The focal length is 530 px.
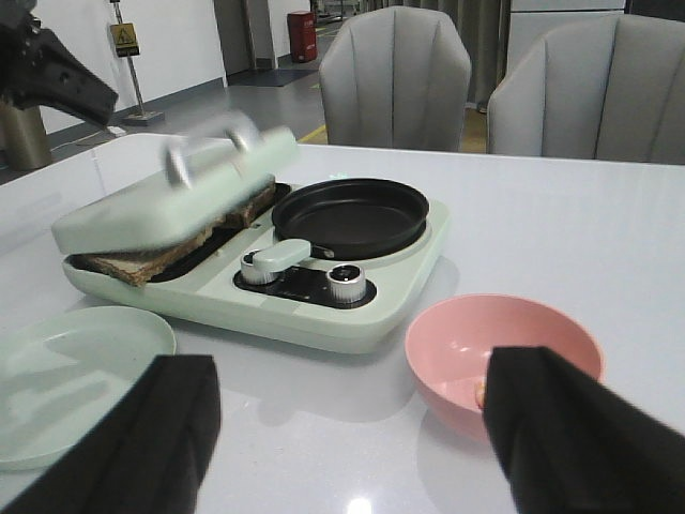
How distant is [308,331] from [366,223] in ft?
0.588

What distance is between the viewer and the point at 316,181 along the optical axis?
2.755ft

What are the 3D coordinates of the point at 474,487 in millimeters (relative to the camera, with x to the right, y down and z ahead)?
(87, 156, 342)

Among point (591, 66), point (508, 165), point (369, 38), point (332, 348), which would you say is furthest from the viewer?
point (369, 38)

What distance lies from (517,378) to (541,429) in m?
0.013

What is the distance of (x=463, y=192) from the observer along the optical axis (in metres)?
0.757

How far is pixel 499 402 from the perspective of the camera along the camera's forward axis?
3.95 inches

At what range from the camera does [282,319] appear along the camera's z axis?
42.7cm

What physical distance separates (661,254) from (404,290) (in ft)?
1.076

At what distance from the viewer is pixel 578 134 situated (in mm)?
1236

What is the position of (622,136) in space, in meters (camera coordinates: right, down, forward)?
(0.632, -0.242, 1.189)

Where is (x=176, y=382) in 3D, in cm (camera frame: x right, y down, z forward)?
(-2.9, 2.5, 9.4)

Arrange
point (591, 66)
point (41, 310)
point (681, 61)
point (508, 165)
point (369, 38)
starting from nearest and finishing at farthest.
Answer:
point (41, 310)
point (508, 165)
point (681, 61)
point (591, 66)
point (369, 38)

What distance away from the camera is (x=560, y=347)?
0.395m

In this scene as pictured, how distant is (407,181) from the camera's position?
2.655 feet

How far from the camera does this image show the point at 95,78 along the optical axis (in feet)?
1.471

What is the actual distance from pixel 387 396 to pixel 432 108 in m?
1.448

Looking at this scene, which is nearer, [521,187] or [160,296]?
[160,296]

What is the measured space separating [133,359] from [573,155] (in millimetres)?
1118

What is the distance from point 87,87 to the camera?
44.5cm

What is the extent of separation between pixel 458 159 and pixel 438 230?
385 millimetres

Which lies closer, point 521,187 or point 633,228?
point 633,228

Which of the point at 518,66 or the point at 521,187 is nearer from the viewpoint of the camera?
the point at 521,187
